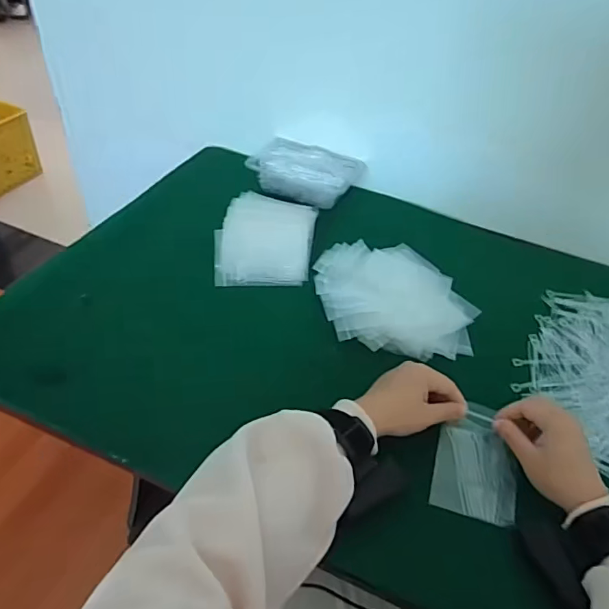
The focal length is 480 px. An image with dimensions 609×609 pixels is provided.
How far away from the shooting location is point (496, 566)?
1.438 ft

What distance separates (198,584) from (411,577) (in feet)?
0.742

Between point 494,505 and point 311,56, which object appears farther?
point 311,56

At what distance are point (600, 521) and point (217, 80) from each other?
3.006 ft

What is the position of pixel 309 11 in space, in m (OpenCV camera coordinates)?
(0.009, -0.518, 0.849)

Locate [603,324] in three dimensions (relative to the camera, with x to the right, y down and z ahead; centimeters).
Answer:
(40.4, 2.7, 64.9)

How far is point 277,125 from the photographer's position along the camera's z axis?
3.081 feet

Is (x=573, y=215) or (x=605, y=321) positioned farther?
(x=573, y=215)

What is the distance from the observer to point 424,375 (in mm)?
495

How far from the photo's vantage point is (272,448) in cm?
41.6

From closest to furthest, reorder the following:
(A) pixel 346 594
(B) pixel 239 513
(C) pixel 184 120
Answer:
1. (B) pixel 239 513
2. (A) pixel 346 594
3. (C) pixel 184 120

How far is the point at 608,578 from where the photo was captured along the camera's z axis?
37.6cm

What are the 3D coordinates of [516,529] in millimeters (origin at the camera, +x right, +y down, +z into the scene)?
(195, 207, 442)

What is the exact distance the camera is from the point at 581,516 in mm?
422

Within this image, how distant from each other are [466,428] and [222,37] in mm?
809

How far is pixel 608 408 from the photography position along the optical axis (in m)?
0.554

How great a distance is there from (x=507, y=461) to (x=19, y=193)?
2.268 meters

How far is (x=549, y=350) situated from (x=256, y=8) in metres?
0.757

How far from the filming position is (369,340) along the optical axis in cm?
58.8

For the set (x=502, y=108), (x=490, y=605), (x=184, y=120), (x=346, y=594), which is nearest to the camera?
(x=490, y=605)

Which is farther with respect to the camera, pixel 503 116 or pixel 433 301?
pixel 503 116

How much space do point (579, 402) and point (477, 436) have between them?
0.147 m

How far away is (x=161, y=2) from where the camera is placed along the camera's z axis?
0.879 metres
